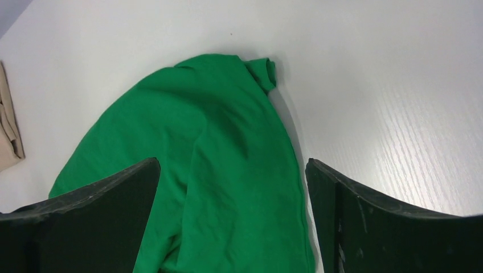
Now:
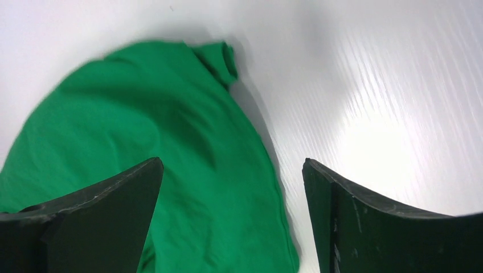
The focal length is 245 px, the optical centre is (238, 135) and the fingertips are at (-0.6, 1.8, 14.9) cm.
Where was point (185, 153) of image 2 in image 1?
[224, 144]
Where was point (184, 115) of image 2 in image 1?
[228, 114]
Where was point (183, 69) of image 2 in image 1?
[234, 76]
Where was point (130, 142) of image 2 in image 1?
[179, 134]
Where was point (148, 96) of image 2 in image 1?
[202, 96]
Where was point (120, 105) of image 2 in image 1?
[179, 100]
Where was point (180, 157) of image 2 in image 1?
[219, 147]
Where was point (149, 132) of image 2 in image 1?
[197, 126]
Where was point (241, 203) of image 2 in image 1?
[265, 199]
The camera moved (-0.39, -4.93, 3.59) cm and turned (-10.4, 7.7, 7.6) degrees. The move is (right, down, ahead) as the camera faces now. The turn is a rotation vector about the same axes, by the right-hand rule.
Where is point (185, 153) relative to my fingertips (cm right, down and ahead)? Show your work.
In image 1: (224, 144)
Lens distortion: small
With the camera's turn undone = (224, 144) rotated by (10.4, -7.7, -7.6) degrees = (189, 103)
Shift in y = 103 - 153 = -50 px
Pixels from centre = 103 - 135 = -32 px
Depth = (focal length * move down - pixels from centre * move ahead) / shift = (245 * (-4.93) - (-32) * 3.59) / (-50) = (-1207.85 - (-114.88)) / (-50) = -1092.97 / (-50) = 21.9 cm
Right of the camera = (x - centre x) * depth / focal length = (185 - 238) * 21.9 / 245 = -4.7 cm
Down from the camera = (y - centre y) * depth / focal length = (153 - 135) * 21.9 / 245 = 1.6 cm
From the fingertips = (right, down, depth) - fingertips = (-4.7, 1.6, 21.9) - (-0.6, 1.8, 14.9) = (-4.1, -0.2, 7.0) cm
Between the fingers? no
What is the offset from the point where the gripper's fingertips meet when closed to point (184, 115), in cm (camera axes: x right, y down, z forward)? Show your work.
In image 1: (228, 114)
Lens distortion: small
With the camera's turn undone = (228, 114) rotated by (10.4, -7.7, -7.6) degrees = (188, 71)
Shift in y = 71 - 115 = -44 px
Pixels from centre = 71 - 135 = -64 px
Depth = (focal length * move down - pixels from centre * move ahead) / shift = (245 * (-4.93) - (-64) * 3.59) / (-44) = (-1207.85 - (-229.76)) / (-44) = -978.09 / (-44) = 22.2 cm
Right of the camera = (x - centre x) * depth / focal length = (184 - 238) * 22.2 / 245 = -4.9 cm
Down from the camera = (y - centre y) * depth / focal length = (115 - 135) * 22.2 / 245 = -1.8 cm
From the fingertips = (right, down, depth) - fingertips = (-4.9, -1.8, 22.2) - (-0.6, 1.8, 14.9) = (-4.3, -3.6, 7.3) cm
Between the fingers? no
